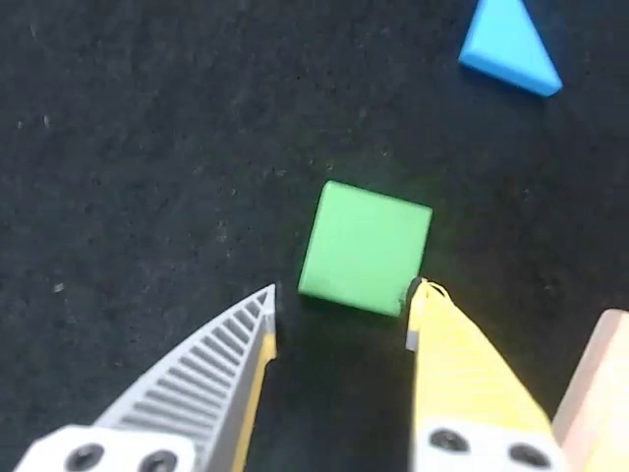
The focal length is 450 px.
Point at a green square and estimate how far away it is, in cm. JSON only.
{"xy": [368, 238], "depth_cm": 13.9}
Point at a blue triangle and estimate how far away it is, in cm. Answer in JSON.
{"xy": [503, 46], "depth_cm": 14.9}
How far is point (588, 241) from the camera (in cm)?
15.5
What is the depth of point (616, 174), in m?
0.158
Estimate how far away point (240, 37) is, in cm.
15.0
